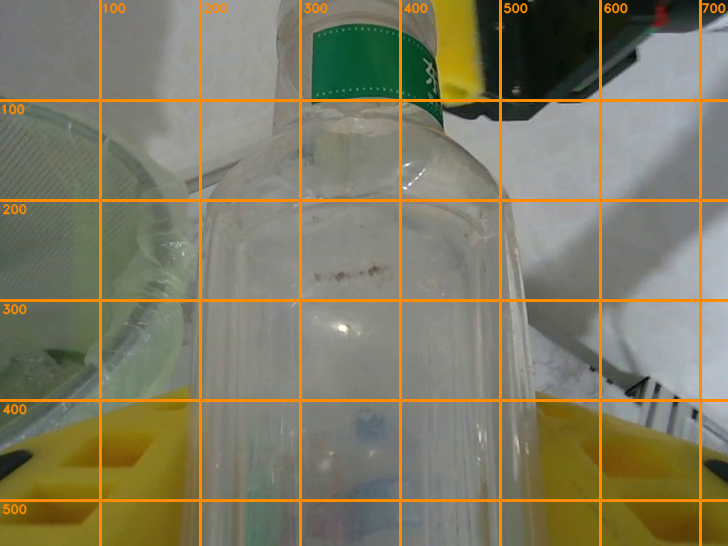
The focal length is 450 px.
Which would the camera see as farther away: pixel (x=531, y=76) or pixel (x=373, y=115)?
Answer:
pixel (x=531, y=76)
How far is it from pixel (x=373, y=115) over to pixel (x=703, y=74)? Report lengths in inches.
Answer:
22.5 in
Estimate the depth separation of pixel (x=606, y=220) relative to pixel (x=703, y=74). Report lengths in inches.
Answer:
5.2 in
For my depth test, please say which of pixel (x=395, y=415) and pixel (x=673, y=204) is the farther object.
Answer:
pixel (x=673, y=204)
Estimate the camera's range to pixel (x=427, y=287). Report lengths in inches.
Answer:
2.9 in
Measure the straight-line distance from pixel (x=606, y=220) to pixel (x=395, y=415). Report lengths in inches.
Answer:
25.5 in
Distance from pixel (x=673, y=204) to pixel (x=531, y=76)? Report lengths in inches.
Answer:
20.0 in
